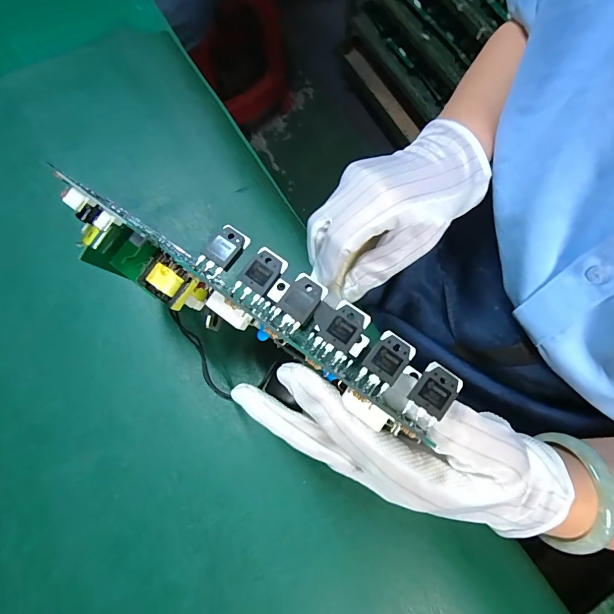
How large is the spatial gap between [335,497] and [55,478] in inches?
7.36

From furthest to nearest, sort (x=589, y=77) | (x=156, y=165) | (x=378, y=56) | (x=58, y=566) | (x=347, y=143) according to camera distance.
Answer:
(x=347, y=143) > (x=378, y=56) > (x=156, y=165) > (x=58, y=566) > (x=589, y=77)

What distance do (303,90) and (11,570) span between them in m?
1.388

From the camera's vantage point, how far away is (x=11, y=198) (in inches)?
13.23

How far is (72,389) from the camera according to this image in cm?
28.0

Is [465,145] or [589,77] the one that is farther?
[465,145]

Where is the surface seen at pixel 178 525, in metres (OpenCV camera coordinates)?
(-0.083, 0.140, 0.251)

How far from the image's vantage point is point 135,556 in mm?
246

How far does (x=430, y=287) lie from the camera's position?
381 mm

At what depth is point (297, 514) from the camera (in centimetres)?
25.1

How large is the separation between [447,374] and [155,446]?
204 mm

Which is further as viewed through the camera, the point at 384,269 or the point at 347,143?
the point at 347,143

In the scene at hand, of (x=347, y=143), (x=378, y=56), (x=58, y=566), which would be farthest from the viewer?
(x=347, y=143)

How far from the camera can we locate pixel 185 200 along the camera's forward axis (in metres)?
0.336

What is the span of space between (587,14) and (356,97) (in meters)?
1.176

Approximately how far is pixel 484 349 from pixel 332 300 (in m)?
0.145

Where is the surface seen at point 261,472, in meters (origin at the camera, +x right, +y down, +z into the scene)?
(-0.031, 0.111, 0.261)

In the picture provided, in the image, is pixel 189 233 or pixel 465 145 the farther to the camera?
pixel 189 233

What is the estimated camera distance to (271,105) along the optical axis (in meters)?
1.251

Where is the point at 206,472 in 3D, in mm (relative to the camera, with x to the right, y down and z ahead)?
(-67, 111, 262)

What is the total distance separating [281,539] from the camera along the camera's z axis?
0.245 metres

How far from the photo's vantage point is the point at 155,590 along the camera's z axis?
9.46 inches

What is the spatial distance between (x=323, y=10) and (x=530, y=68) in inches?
57.43
